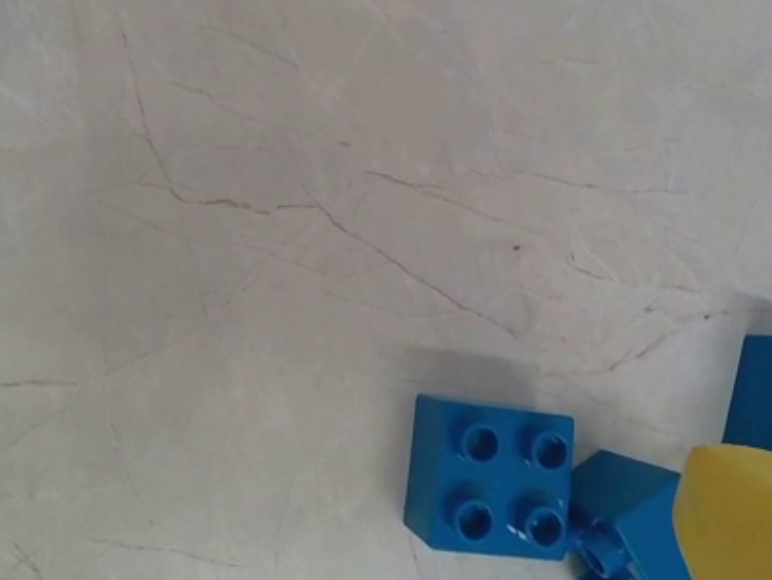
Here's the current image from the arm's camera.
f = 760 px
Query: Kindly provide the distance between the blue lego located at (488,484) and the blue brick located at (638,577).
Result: About 39 millimeters
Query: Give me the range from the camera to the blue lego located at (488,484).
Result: About 163 millimeters
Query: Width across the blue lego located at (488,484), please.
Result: About 35 millimeters
